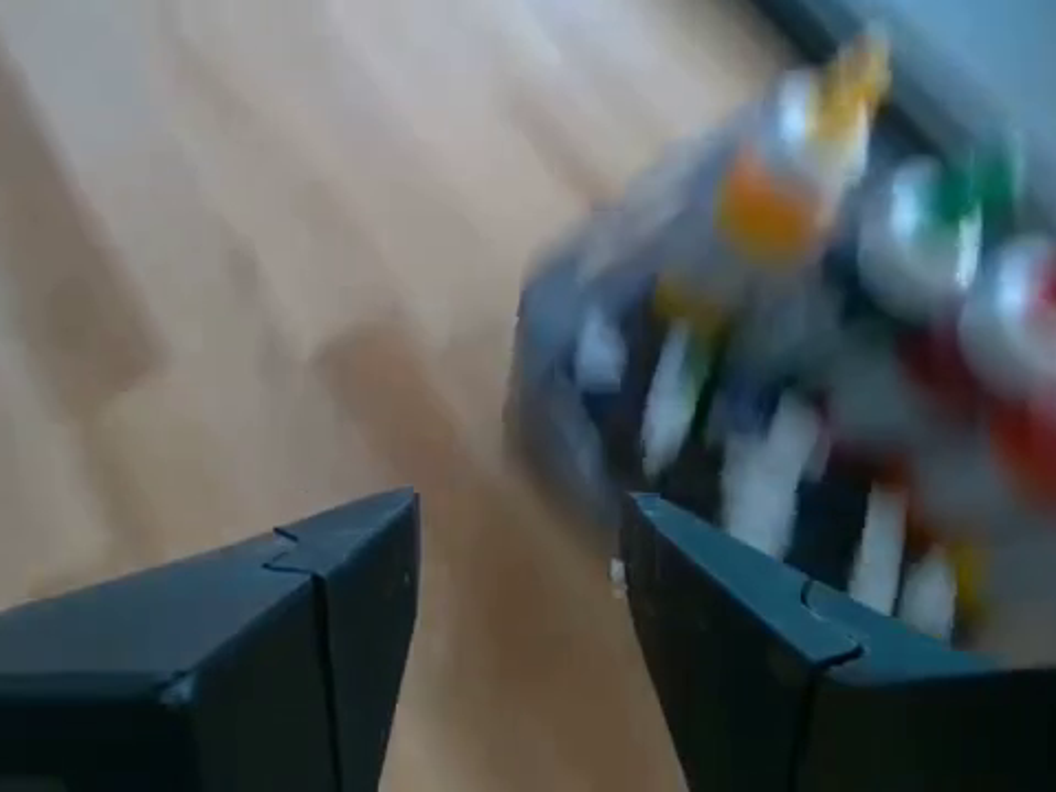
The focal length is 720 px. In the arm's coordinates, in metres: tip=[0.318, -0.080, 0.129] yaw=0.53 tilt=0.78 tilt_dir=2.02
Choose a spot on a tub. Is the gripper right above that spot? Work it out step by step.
Tub: at (801, 441)
Where the gripper would land: (458, 624)
Error right in the image ~ 0.121 m
Error up in the image ~ 0.062 m
Image right, in the arm's axes = (cos(yaw), sin(yaw)) = (cos(0.53), sin(0.53)) = (0.863, 0.506)
Image up, in the arm's axes = (-sin(yaw), cos(yaw)) = (-0.506, 0.863)
Move = error right * image right + error up * image up = 0.121 * (0.863, 0.506) + 0.062 * (-0.506, 0.863) = (0.073, 0.115) m
Target = tip + move = (0.318, -0.080) + (0.073, 0.115) = (0.391, 0.035) m
Distance to move = sqrt(0.073**2 + 0.115**2) = 0.136 m
Lined up (within 0.02 m)? 0.136 >= 0.02, so no
